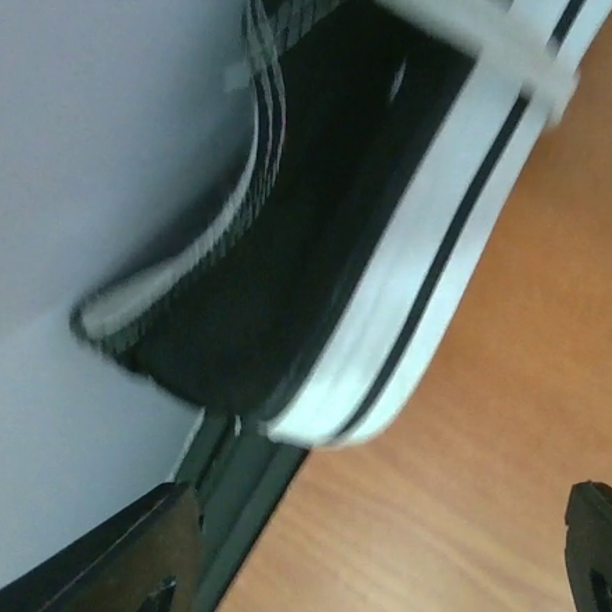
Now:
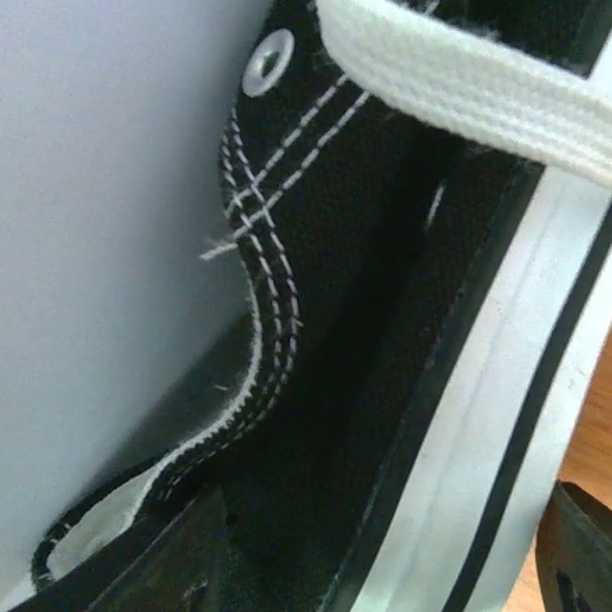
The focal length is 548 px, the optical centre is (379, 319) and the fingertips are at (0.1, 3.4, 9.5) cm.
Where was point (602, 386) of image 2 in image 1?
[506, 218]
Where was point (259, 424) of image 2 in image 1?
[255, 220]
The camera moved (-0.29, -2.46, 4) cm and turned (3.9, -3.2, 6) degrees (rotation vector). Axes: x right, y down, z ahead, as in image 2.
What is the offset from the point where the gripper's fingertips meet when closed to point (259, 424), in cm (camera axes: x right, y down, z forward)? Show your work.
Match in image 1: (255, 220)
Lens distortion: small
Without the rotation = (255, 220) rotated by (-3.9, 3.2, -6) degrees = (280, 271)
Shift in y = 271 - 424 = -153 px
Pixels from centre = 271 - 319 = -48 px
Depth = (focal length × move down - pixels from centre × move ahead) / shift = (548 × (-2.46) - (-48) × 4) / (-153) = (-1348.08 - (-192)) / (-153) = -1156.08 / (-153) = 7.6 cm
Right of the camera = (x - centre x) × depth / focal length = (259 - 379) × 7.6 / 548 = -1.7 cm
Down from the camera = (y - centre y) × depth / focal length = (424 - 319) × 7.6 / 548 = 1.5 cm
From the fingertips = (right, down, depth) - fingertips = (-1.7, 1.5, 7.6) - (0.1, 3.4, 9.5) = (-1.8, -1.9, -1.9) cm
Is that point where the fingertips would close? no
